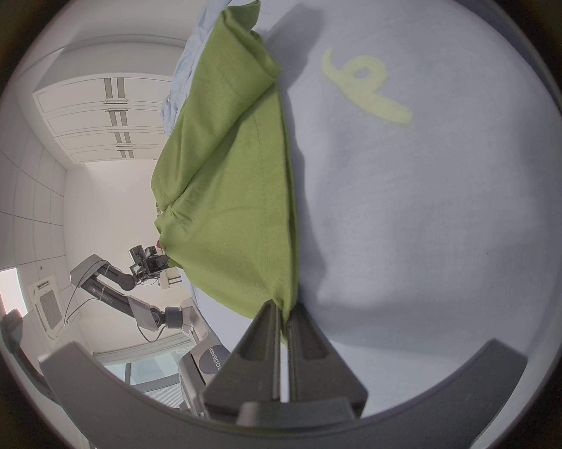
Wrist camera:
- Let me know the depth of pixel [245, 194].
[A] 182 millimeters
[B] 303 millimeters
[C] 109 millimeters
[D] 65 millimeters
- C
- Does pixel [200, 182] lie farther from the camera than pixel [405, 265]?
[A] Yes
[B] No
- A
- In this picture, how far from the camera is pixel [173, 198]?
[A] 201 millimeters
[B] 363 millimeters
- A
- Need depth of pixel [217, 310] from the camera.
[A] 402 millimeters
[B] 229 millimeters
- B
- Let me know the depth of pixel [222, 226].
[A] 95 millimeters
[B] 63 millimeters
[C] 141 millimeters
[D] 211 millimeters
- C
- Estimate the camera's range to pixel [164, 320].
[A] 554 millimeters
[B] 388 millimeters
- B
